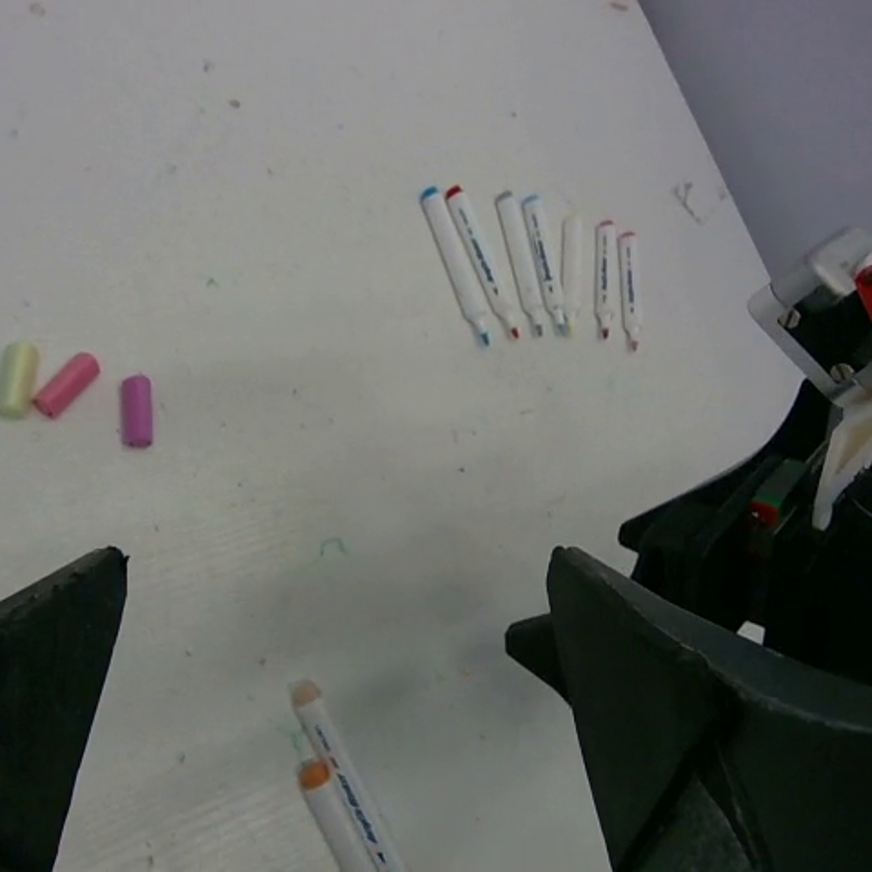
Q: what's the forward distance to the loose pen caps near (17,380) from the fingertips along the tool axis
Round it.
A: About 13 cm.
Q: Is the loose pen caps near (17,380) on the left or right of the gripper as seen in the photo?
A: Left!
